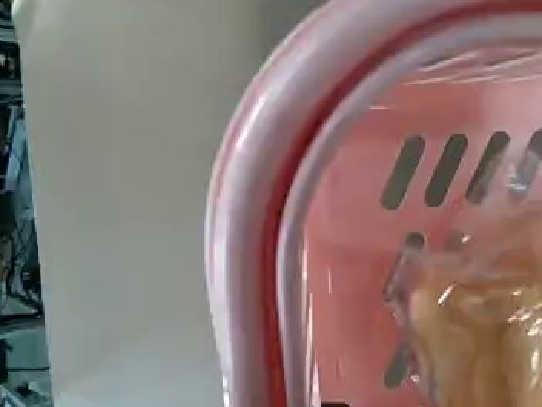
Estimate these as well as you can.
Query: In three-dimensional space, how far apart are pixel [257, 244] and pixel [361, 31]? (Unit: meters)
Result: 0.033 m.
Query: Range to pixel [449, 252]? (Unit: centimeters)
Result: 23.7 cm.
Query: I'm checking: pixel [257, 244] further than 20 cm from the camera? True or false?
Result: False.
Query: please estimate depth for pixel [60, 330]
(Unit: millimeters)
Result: 1174 mm.
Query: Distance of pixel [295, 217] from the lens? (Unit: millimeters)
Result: 88 mm.
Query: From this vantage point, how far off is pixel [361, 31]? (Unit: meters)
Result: 0.081 m.
